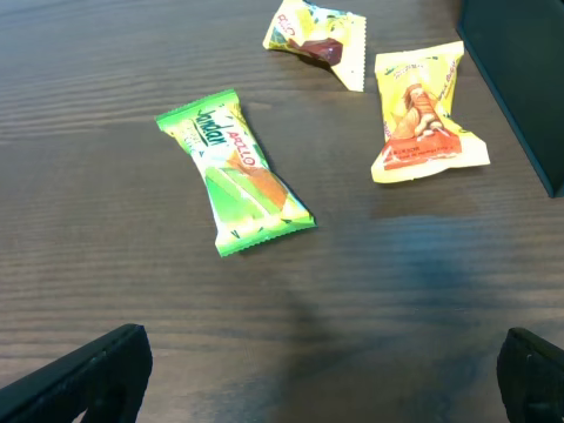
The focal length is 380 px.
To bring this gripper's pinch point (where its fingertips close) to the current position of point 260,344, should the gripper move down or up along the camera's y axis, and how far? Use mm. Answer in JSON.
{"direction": "down", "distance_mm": 35}

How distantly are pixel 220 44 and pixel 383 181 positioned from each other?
0.229m

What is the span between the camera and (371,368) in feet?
0.592

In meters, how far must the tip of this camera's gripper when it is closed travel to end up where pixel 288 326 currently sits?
0.109

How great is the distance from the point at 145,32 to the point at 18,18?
0.590 feet

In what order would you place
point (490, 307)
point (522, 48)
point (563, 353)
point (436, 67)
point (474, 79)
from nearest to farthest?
point (563, 353) → point (490, 307) → point (522, 48) → point (436, 67) → point (474, 79)

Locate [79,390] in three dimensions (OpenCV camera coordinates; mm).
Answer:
(-37, 33, 74)

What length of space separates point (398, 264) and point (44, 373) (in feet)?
0.563

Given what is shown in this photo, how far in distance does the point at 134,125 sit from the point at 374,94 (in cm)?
19.0

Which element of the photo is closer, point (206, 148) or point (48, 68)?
point (206, 148)

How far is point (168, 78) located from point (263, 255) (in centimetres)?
20.4

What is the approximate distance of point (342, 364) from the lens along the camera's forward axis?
0.184 meters

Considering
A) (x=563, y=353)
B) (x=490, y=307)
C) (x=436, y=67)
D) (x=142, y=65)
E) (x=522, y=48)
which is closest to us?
(x=563, y=353)

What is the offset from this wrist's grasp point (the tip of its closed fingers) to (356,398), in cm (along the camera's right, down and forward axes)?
(2.6, 5.4, 8.0)

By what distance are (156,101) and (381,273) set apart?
23.6cm

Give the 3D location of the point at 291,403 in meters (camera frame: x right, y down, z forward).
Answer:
(0.005, 0.091, 0.180)

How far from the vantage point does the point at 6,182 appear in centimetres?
30.7

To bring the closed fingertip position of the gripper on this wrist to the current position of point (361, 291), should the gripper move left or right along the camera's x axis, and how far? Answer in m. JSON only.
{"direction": "right", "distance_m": 0.034}

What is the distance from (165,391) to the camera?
19.6 centimetres

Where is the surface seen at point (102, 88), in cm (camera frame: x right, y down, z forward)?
(-15.7, -10.8, 35.3)

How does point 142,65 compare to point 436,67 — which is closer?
point 436,67

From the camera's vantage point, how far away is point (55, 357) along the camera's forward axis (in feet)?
0.719

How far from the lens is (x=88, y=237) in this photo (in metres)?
0.261

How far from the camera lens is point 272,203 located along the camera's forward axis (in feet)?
0.709

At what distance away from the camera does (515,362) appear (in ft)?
0.271

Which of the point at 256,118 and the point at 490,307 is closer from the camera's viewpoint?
the point at 490,307

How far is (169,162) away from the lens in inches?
11.22
